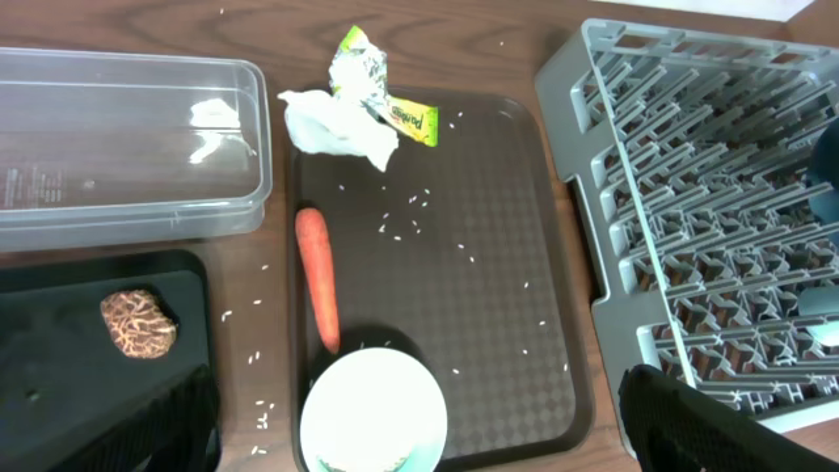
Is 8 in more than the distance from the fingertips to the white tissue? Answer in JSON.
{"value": false}
